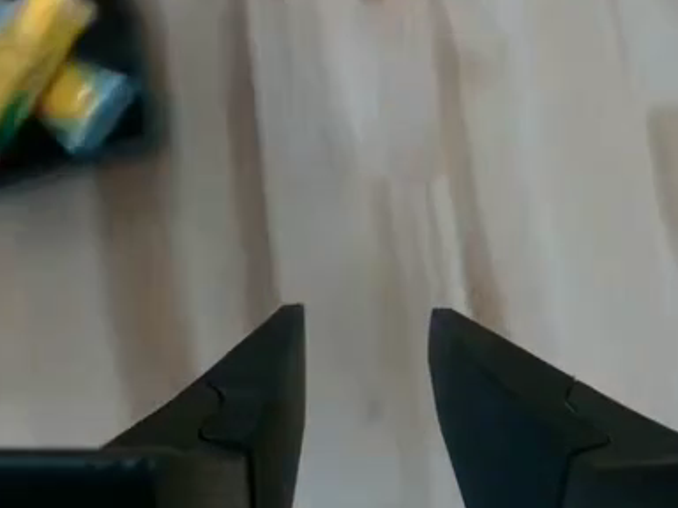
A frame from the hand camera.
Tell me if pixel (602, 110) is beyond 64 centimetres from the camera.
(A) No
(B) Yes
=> A
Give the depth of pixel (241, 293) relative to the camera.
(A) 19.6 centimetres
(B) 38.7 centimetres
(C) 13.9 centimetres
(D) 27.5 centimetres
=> D
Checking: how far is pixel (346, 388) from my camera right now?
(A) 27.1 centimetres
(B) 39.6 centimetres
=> A
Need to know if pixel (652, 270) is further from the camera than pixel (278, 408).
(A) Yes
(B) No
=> A
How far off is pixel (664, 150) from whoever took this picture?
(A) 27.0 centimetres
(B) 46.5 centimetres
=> A
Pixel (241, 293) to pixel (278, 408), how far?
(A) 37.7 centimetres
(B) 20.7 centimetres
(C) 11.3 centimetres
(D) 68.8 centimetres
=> B
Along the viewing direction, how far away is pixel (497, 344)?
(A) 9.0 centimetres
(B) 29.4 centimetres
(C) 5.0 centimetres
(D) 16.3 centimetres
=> A
